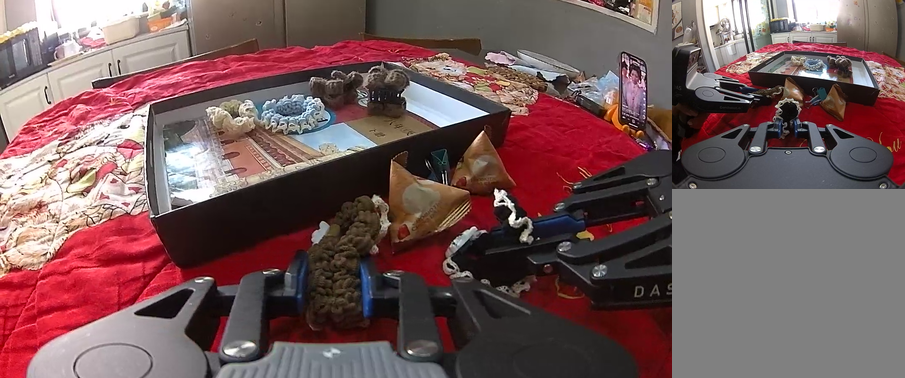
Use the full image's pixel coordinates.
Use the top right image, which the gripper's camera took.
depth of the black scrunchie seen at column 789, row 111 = 5.0 inches.
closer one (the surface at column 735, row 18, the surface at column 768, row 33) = The surface at column 768, row 33.
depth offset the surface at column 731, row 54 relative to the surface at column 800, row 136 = 99.8 inches.
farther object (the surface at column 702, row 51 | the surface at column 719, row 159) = The surface at column 702, row 51.
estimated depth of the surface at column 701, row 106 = 4.3 inches.
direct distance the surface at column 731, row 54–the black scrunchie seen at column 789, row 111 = 123.8 inches.
